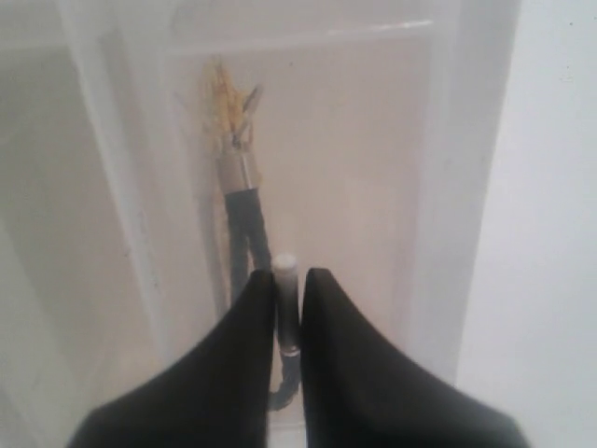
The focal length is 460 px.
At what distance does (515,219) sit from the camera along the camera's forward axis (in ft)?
1.352

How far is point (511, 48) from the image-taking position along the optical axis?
1.149 feet
